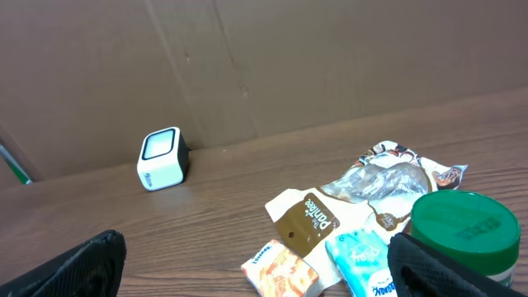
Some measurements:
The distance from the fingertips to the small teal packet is 19 centimeters.
